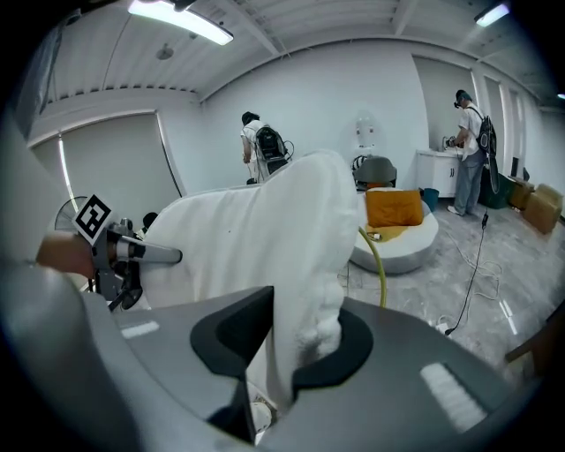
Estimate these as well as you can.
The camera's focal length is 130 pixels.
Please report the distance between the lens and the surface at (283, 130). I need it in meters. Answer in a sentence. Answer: The surface at (283, 130) appears at a camera distance of 2.05 meters.
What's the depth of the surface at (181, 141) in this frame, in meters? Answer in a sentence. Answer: Looking through the camera, the surface at (181, 141) is about 1.95 meters away.
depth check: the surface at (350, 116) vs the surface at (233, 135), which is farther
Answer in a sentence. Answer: Between the surface at (350, 116) and the surface at (233, 135), the more distant from the lens is the surface at (233, 135).
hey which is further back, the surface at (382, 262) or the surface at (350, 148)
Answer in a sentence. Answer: Given the surface at (382, 262) and the surface at (350, 148), the farther one from the lens is the surface at (350, 148).
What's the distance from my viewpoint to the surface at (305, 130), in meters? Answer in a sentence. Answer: The camera's distance to the surface at (305, 130) comes out to 1.94 meters.
